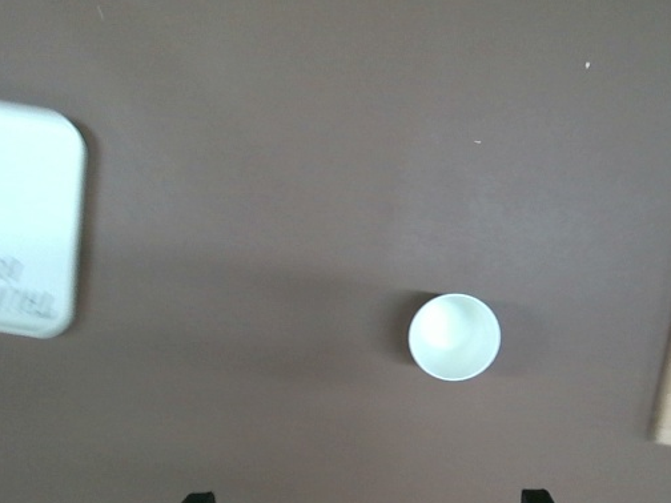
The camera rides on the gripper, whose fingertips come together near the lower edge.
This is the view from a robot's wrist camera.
Measured left/right from the fingertips, the white cup sits 2.6 inches right.
The depth at the white cup is 20.4 inches.
